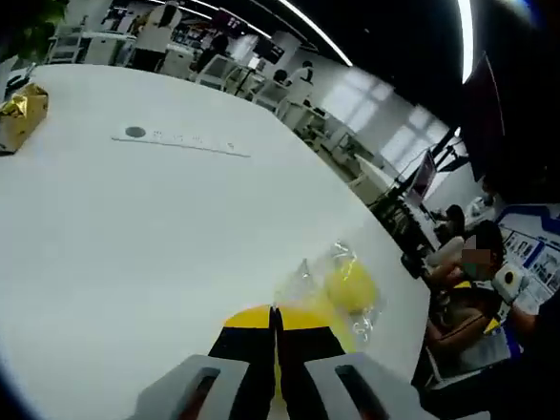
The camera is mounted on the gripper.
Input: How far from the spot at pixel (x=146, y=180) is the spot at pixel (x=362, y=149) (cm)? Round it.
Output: 476cm
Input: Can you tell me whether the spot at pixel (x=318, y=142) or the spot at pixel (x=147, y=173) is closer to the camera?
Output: the spot at pixel (x=147, y=173)
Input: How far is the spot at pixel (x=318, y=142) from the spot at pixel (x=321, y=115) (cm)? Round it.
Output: 68cm
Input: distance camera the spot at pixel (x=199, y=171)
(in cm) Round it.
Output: 30cm
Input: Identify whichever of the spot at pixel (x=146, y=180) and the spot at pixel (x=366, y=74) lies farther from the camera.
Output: the spot at pixel (x=366, y=74)
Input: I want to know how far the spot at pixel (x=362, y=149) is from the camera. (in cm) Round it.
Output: 427cm
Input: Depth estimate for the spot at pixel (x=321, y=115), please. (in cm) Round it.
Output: 431cm
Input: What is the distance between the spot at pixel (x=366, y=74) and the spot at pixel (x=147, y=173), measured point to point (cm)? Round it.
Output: 572cm
